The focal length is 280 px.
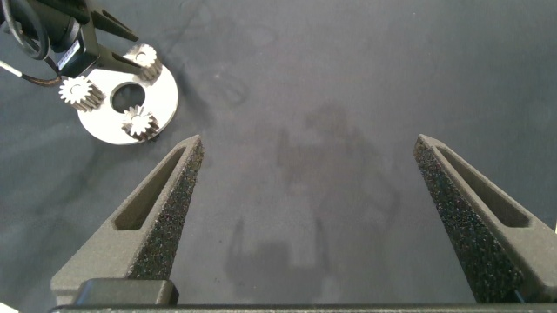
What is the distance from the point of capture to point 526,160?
408mm

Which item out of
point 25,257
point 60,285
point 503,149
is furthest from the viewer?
point 503,149

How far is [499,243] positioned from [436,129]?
38.4 cm

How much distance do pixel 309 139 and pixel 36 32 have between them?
31.4 cm

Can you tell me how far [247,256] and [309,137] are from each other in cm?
18.0

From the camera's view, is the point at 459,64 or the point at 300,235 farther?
the point at 459,64

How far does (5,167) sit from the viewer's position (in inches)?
14.77

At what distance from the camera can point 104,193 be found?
37.1cm

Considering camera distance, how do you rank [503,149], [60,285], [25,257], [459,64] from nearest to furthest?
[60,285] < [25,257] < [503,149] < [459,64]

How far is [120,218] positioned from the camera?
0.080m

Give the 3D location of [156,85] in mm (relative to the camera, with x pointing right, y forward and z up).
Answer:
(-180, 402, 102)

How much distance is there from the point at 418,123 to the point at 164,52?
39.5 cm

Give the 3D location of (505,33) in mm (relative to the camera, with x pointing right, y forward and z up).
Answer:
(369, 464, 205)

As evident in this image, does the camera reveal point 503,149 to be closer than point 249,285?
No

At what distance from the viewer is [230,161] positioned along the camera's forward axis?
1.275 feet

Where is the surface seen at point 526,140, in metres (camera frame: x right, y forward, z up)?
(0.363, 0.416, 0.024)

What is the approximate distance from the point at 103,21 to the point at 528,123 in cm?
60.9

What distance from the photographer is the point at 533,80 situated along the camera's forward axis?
444 mm

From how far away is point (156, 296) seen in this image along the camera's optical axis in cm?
6.2

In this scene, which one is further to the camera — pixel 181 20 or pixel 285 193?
pixel 181 20

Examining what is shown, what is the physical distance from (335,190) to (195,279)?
212 mm

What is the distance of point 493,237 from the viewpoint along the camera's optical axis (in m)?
0.076

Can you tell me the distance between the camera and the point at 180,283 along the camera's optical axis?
34.7cm
